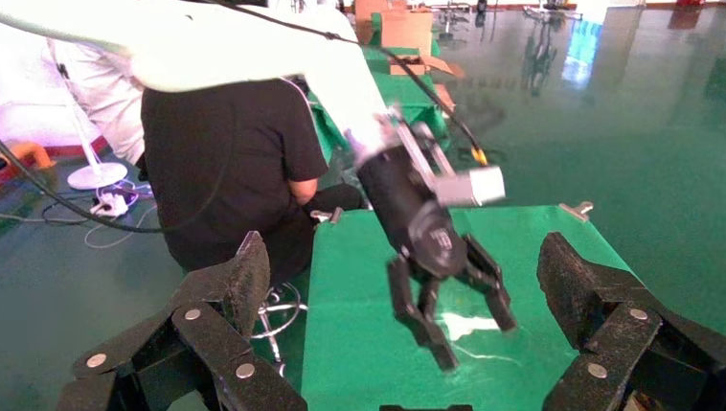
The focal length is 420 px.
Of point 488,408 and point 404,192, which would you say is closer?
point 404,192

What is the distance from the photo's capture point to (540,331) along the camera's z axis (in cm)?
62.1

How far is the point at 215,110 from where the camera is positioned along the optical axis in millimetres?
845

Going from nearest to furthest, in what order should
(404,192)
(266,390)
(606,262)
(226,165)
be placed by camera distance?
(266,390) → (404,192) → (606,262) → (226,165)

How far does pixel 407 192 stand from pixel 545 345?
1.228 ft

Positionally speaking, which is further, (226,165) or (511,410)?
(226,165)

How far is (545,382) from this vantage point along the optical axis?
547mm

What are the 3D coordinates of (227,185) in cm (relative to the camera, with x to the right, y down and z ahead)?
(-29.2, -4.3, 90.9)

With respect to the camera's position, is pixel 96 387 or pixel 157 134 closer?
pixel 96 387

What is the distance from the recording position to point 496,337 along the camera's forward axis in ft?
2.006

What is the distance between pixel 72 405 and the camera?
0.247 feet

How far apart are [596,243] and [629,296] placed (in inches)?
30.99

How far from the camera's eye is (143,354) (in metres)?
0.091

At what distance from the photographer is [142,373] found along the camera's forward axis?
0.089 m

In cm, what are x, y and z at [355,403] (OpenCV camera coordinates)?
(-0.9, 25.5, 53.0)

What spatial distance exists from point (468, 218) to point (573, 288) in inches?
30.33

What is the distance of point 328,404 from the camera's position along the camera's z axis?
0.531m

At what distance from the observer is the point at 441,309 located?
2.174ft

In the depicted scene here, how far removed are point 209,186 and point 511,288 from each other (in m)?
0.647

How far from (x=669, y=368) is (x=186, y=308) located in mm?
112

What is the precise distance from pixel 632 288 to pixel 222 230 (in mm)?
937

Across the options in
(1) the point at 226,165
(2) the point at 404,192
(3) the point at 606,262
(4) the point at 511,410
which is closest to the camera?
(2) the point at 404,192

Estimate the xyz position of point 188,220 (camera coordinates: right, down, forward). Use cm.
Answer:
(-39.5, 3.5, 95.2)
